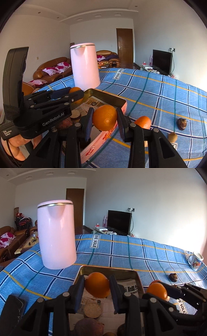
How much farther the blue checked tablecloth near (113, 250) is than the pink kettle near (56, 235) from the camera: 16.0 cm.
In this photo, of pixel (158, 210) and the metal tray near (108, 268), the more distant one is pixel (158, 210).
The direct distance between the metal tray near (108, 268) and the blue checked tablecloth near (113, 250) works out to 16.7 cm.
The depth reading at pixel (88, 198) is 340.5 cm.
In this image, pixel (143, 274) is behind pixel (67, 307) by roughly 21.3 cm.
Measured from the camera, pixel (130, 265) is 32.0 cm away.
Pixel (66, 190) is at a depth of 304.4 cm.
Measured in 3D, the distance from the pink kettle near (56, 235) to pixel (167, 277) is 41.7 cm.
